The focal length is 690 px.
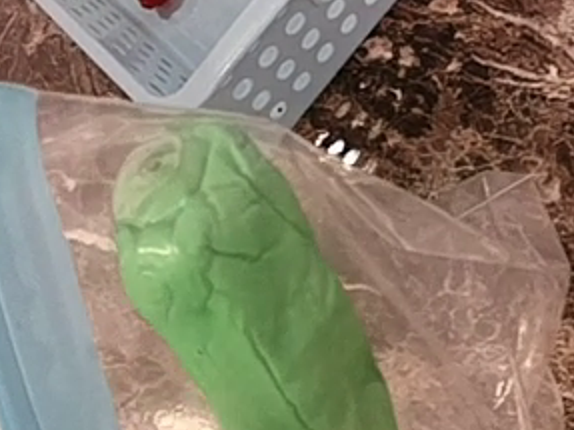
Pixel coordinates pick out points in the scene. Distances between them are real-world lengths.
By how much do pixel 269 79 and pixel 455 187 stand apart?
0.267ft

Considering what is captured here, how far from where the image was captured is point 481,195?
0.249 metres

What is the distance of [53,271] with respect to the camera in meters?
0.067

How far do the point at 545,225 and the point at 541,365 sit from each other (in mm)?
51

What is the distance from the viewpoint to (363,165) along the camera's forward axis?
272mm

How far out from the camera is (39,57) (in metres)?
0.368

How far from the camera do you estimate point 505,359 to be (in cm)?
22.4

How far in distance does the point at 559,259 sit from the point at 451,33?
3.96 inches

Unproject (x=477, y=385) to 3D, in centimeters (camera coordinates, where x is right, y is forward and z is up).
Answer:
(6.3, 22.0, -5.8)

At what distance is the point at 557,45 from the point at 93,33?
176 millimetres

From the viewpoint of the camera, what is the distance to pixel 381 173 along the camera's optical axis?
269 mm

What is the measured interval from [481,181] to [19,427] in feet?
0.711

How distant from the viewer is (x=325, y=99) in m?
0.283

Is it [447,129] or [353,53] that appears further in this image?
[353,53]

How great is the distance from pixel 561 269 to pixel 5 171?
20.9cm

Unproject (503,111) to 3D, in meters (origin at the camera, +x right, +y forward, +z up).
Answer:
(0.082, 0.251, 0.040)

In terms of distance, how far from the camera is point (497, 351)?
0.735 ft

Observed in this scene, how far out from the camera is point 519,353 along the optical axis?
22.5 centimetres

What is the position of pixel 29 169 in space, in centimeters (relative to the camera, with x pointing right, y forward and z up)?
(-2.7, 6.9, 0.5)
